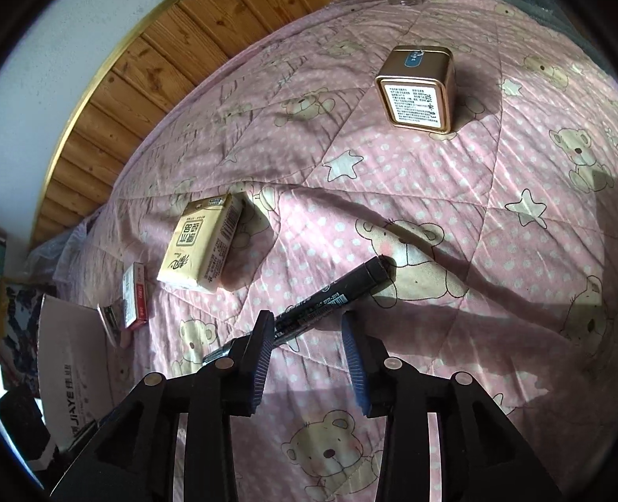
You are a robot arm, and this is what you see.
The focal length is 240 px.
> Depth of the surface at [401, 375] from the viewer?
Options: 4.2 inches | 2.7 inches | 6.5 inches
2.7 inches
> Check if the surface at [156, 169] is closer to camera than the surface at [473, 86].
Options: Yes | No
No
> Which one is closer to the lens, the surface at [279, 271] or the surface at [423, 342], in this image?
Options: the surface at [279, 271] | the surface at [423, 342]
the surface at [423, 342]
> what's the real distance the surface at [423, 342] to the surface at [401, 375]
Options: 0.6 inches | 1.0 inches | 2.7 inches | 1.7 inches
1.7 inches
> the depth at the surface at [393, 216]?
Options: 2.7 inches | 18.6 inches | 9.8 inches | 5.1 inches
5.1 inches
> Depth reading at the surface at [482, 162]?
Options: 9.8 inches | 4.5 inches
4.5 inches
